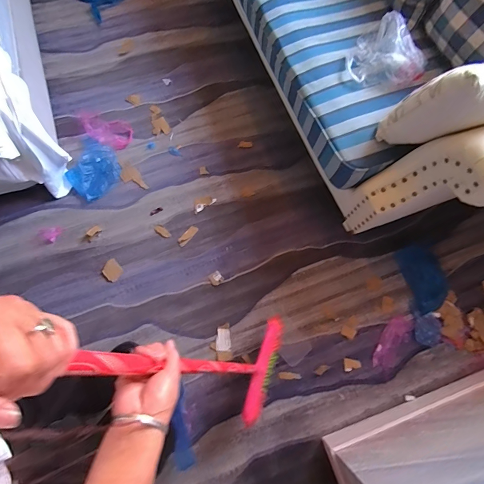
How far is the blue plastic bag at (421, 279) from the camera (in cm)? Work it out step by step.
Edge pixels: (411, 245), (435, 312)
Actual size ≈ 27.6 cm
Size in pixels = √((435 − 411)² + (312 − 245)²) = 71 px
Focal length ≈ 330 px
Distance = focal length × actual size ÷ size in pixels = 330 × 27.6 ÷ 71 = 128.3 cm
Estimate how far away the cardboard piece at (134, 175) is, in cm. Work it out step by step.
Edge pixels: (120, 175), (148, 186)
Actual size ≈ 13.2 cm
Size in pixels = √((148 − 120)² + (186 − 175)²) = 30 px
Distance = focal length × actual size ÷ size in pixels = 330 × 13.2 ÷ 30 = 145.2 cm
